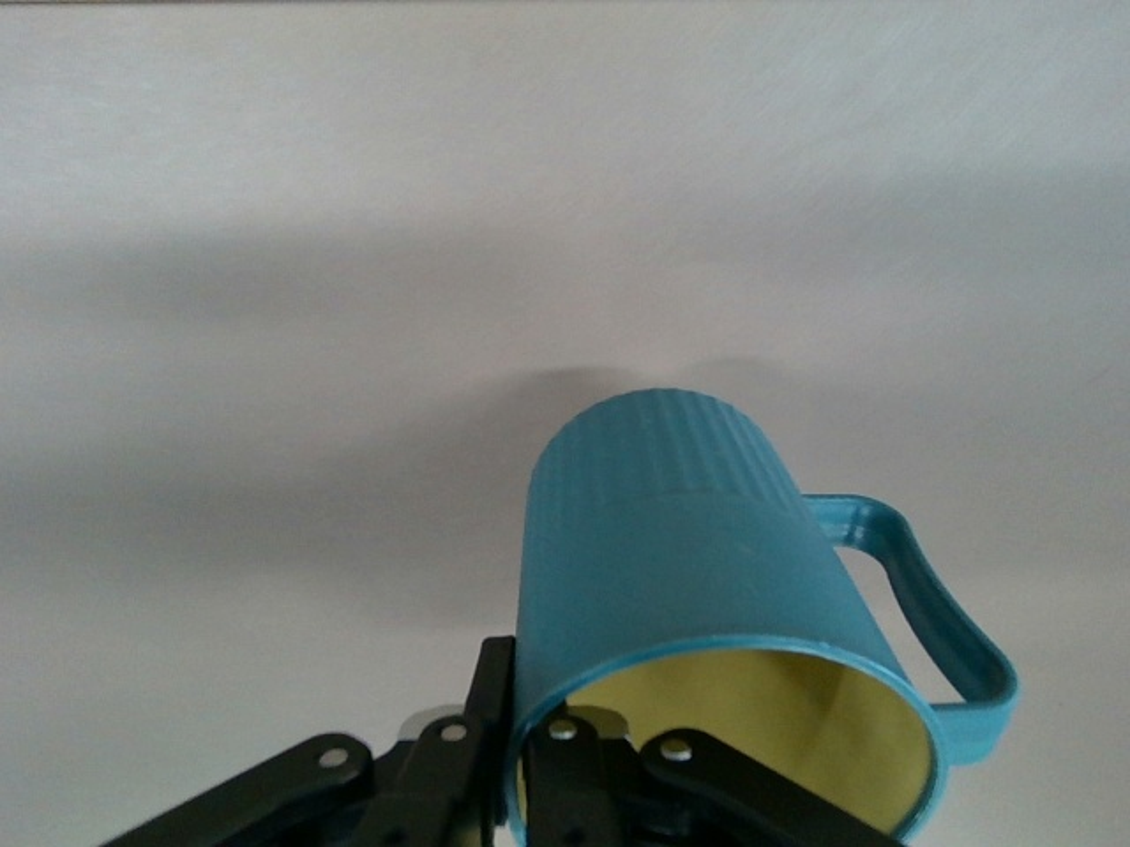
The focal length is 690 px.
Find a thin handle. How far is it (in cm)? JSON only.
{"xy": [866, 524], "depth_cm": 19.9}
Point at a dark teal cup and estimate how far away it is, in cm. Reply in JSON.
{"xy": [693, 599], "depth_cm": 11.7}
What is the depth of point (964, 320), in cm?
24.2
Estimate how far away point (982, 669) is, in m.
0.152
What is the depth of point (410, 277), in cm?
24.0
